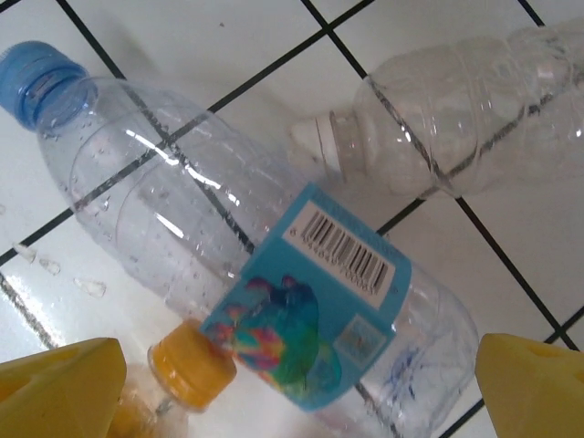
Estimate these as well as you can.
In this image, the blue-label bottle seen at x=260, y=274 sits on the gripper's left.
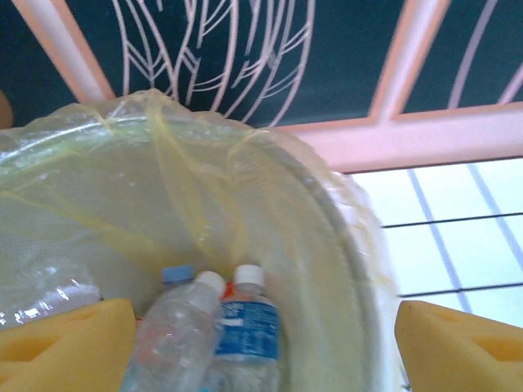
In this image, the tall grey-green bag-lined bin seen at x=327, y=237 sits on the gripper's right.
